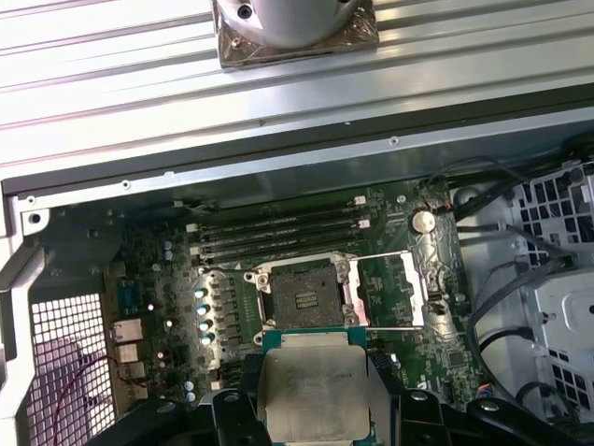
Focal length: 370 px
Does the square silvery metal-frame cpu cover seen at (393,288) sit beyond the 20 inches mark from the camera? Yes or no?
No.

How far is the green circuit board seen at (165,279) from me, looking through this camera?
13 inches.

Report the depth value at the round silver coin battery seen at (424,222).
13 inches.

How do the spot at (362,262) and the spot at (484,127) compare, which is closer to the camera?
The spot at (484,127).

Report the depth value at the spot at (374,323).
13 inches.

